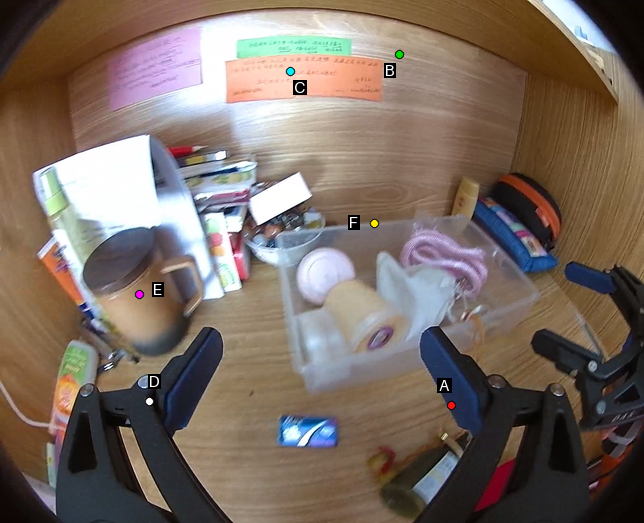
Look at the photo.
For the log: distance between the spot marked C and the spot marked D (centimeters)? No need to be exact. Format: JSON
{"estimate_cm": 34}

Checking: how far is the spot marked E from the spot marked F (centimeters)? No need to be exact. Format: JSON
{"estimate_cm": 26}

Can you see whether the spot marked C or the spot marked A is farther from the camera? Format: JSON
{"estimate": "spot marked C"}

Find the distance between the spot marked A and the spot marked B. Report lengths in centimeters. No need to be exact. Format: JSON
{"estimate_cm": 38}

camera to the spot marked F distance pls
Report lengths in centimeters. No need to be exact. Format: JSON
{"estimate_cm": 28}

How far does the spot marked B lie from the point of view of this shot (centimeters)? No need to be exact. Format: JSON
{"estimate_cm": 24}

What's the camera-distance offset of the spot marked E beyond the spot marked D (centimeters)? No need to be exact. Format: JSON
{"estimate_cm": 12}

